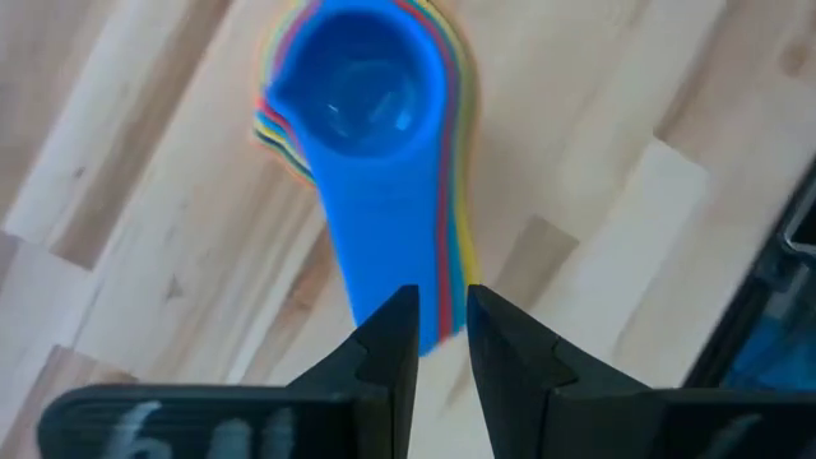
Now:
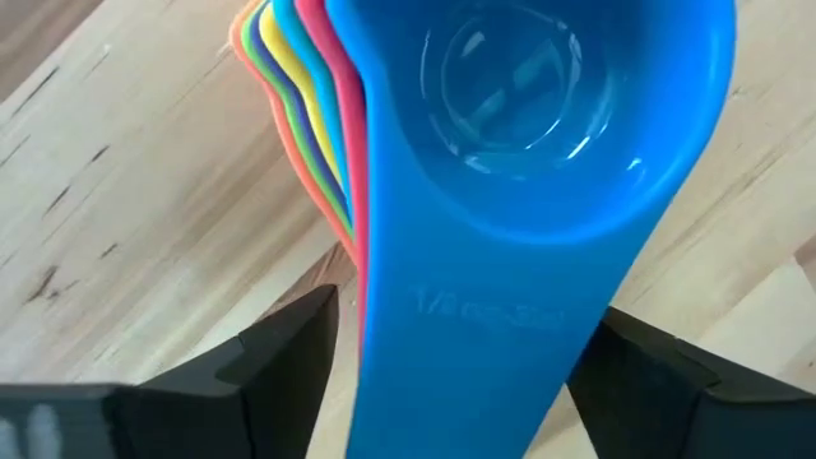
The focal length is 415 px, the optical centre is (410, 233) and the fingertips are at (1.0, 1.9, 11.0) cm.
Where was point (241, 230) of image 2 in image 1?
[271, 224]
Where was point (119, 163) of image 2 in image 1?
[195, 207]
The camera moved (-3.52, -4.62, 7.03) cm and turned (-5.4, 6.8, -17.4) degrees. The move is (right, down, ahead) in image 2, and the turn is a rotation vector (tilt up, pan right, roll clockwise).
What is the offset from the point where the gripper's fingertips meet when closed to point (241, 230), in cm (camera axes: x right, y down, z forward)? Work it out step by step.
Same point in image 1: (271, 224)
Lens distortion: small
Corrected for the turn = (271, 224) rotated by (5.4, -6.8, 17.4) degrees = (228, 132)
Parallax in y = 132 - 230 = -98 px
Pixels from centre = 132 - 233 = -101 px
Depth = (focal length · move down - pixels from centre · move ahead) / parallax = (415 · (-4.62) - (-101) · 7.03) / (-98) = (-1917.3 - (-710.03)) / (-98) = -1207.27 / (-98) = 12.3 cm
Right of the camera = (x - centre x) · depth / focal length = (241 - 410) · 12.3 / 415 = -5.0 cm
Down from the camera = (y - centre y) · depth / focal length = (230 - 233) · 12.3 / 415 = -0.1 cm
From the fingertips = (right, down, depth) - fingertips = (-5.0, -0.1, 12.3) - (1.0, 1.9, 11.0) = (-6.0, -2.0, 1.3) cm
Is that point where the fingertips would close? no
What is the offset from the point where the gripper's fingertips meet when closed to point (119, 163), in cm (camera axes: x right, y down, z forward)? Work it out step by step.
Same point in image 1: (195, 207)
Lens distortion: small
Corrected for the turn = (195, 207) rotated by (5.4, -6.8, 17.4) degrees = (150, 87)
Parallax in y = 87 - 163 = -76 px
Pixels from centre = 87 - 233 = -146 px
Depth = (focal length · move down - pixels from centre · move ahead) / parallax = (415 · (-4.62) - (-146) · 7.03) / (-76) = (-1917.3 - (-1026.38)) / (-76) = -890.92 / (-76) = 11.7 cm
Right of the camera = (x - centre x) · depth / focal length = (119 - 410) · 11.7 / 415 = -8.2 cm
Down from the camera = (y - centre y) · depth / focal length = (163 - 233) · 11.7 / 415 = -2.0 cm
From the fingertips = (right, down, depth) - fingertips = (-8.2, -2.0, 11.7) - (1.0, 1.9, 11.0) = (-9.2, -3.9, 0.7) cm
Is that point where the fingertips would close? no
